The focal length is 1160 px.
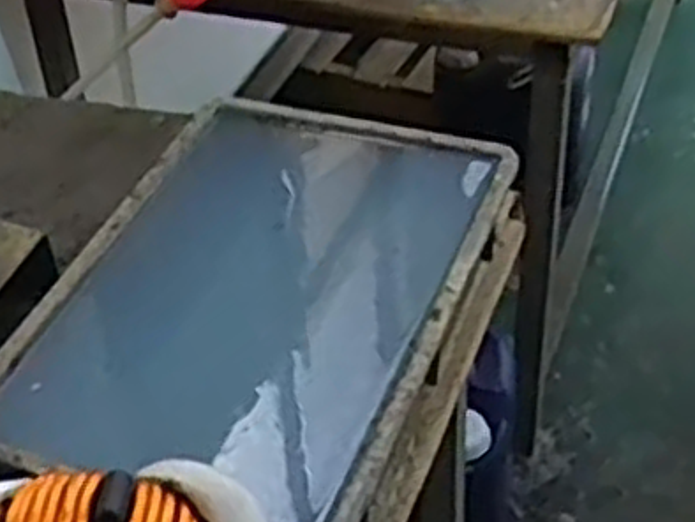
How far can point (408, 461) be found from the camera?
2.732 ft

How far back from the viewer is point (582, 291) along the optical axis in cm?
203.6

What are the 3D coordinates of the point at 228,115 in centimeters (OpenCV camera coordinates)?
(-10.9, -13.3, 105.3)

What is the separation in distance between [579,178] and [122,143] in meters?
1.109

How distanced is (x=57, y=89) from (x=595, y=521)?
3.317 ft

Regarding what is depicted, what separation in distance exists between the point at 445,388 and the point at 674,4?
2.021 m

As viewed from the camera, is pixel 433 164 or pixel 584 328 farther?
pixel 584 328

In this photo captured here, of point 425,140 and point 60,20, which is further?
point 60,20

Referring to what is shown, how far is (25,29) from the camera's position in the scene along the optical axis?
5.267ft

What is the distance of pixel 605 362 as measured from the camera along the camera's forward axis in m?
1.862

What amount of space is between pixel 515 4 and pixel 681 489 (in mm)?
788

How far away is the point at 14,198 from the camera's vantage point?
1094 mm

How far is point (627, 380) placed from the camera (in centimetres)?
182.7

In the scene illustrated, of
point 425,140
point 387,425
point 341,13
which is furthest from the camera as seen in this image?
point 341,13

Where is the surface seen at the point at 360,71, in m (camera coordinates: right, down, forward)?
(0.028, -0.408, 2.486)

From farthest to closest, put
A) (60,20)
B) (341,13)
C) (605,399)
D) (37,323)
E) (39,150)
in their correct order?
(605,399) → (60,20) → (341,13) → (39,150) → (37,323)

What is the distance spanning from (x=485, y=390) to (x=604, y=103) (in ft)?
2.848

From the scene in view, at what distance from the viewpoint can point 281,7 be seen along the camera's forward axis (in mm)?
1423

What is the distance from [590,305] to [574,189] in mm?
204

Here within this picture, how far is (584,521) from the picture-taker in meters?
1.723

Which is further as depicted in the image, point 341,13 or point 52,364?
point 341,13

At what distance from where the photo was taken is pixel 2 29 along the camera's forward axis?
159.3 centimetres

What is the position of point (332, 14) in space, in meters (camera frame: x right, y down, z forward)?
(-0.019, -0.300, 1.407)
